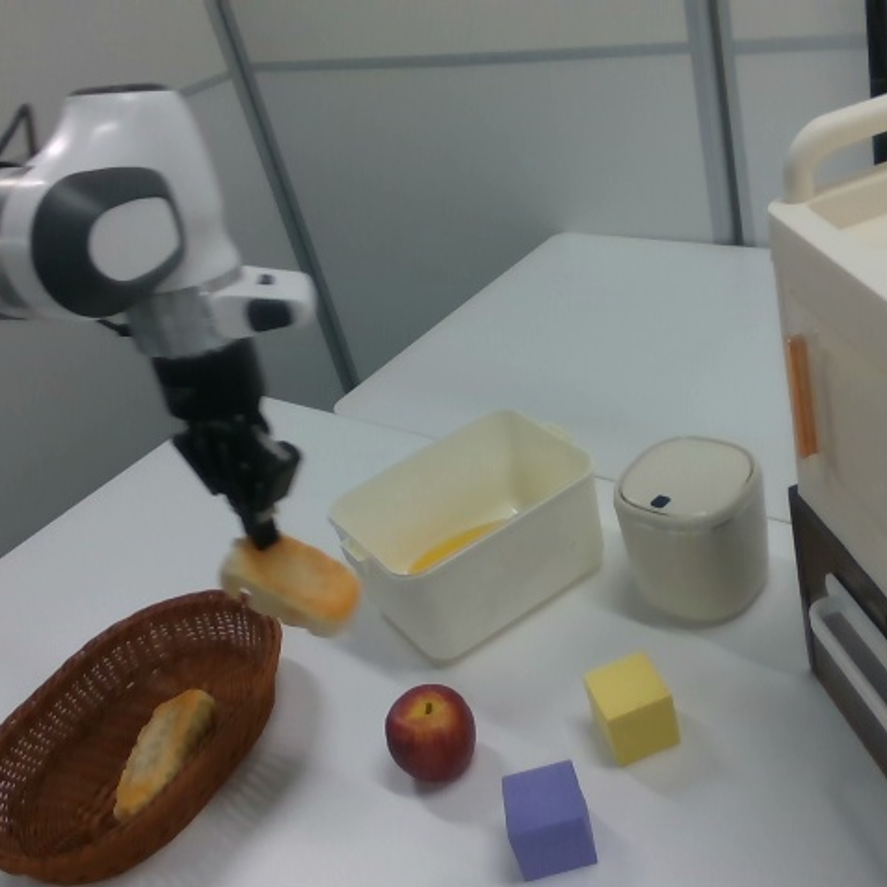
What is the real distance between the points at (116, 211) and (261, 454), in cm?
23.5
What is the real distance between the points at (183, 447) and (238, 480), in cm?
7.0
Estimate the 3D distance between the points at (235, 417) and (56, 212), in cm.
21.5
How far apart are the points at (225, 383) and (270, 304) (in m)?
0.070
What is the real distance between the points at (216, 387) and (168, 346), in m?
0.045
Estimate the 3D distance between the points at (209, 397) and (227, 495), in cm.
10.7
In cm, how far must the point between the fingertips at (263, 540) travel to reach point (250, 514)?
3.6
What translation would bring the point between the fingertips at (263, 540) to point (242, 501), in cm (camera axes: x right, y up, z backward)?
-0.8, 3.3, 3.4
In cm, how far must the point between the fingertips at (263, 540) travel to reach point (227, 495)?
5.0
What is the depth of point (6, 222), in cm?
67.5
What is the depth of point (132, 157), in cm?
72.0
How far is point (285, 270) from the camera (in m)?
0.841
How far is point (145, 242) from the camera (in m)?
0.711
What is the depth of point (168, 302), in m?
0.776
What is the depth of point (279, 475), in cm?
84.7
